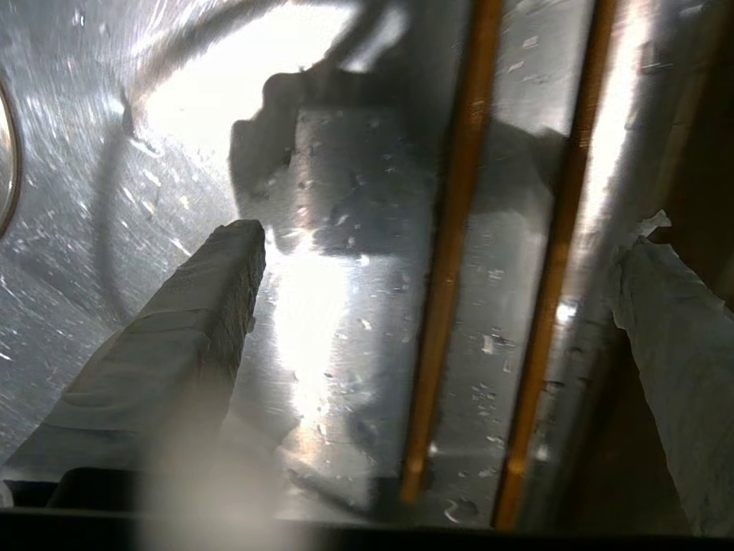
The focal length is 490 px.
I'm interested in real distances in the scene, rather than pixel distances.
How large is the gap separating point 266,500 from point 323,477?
0.095ft

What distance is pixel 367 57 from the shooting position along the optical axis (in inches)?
5.18

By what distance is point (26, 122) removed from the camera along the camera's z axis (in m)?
0.141

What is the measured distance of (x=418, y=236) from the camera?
15.6cm

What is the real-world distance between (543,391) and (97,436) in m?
0.153

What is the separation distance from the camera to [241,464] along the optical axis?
20.5 cm

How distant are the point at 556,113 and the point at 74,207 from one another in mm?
145

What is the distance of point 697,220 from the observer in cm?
14.7

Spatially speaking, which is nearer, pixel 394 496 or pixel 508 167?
pixel 508 167

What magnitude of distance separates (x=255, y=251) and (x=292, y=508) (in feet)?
0.481

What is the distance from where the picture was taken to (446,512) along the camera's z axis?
0.695 feet

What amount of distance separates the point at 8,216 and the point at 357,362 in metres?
0.119

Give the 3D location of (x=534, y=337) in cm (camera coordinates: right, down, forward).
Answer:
(5.9, 2.2, 17.0)

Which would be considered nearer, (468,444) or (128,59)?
(128,59)

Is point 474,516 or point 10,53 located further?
point 474,516

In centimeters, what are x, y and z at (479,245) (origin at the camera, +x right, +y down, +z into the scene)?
(3.6, -1.0, 15.6)

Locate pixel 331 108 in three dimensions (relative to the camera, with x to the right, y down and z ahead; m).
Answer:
(-0.010, -0.047, 0.138)

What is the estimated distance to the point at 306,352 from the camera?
178 mm

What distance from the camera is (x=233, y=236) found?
0.386 ft

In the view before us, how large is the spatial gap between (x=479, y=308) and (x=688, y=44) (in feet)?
0.314

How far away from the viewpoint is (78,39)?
5.13 inches
